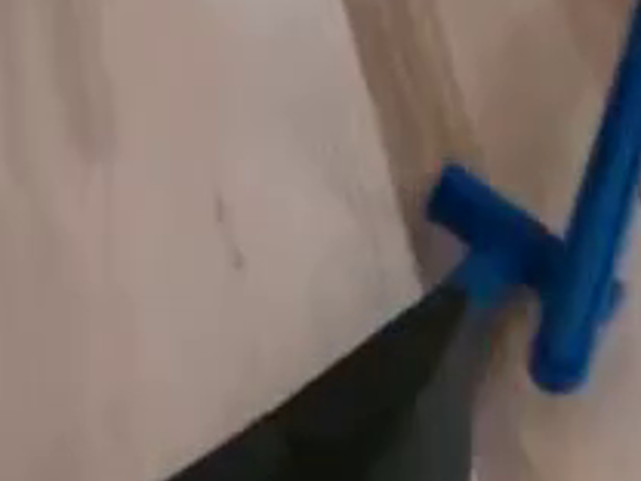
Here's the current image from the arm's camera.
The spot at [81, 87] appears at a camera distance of 21 centimetres.
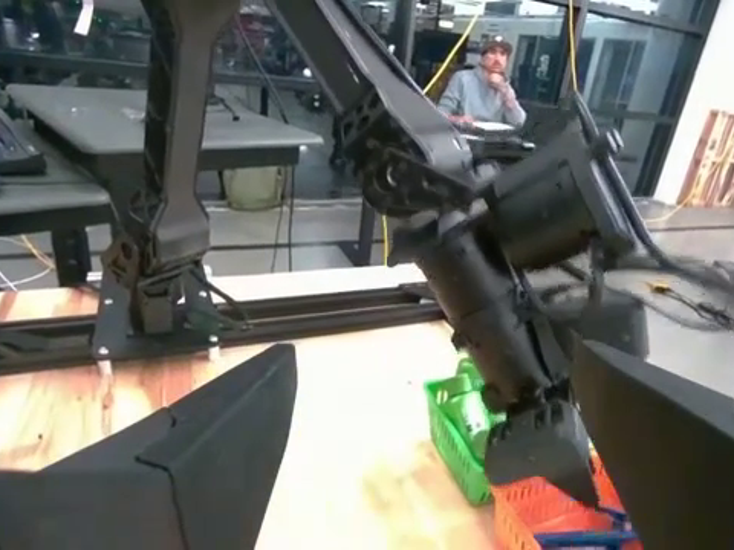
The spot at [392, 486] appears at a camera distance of 42 centimetres.
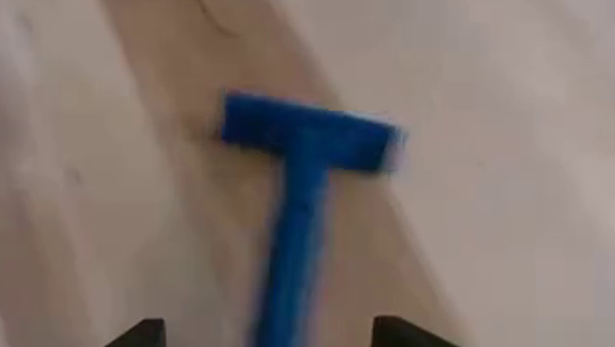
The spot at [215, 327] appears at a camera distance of 12 centimetres.
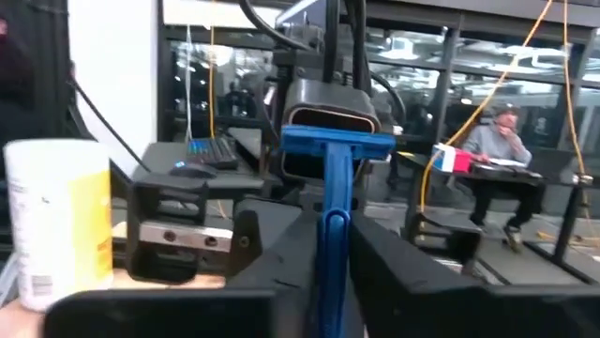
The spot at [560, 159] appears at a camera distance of 238 centimetres.
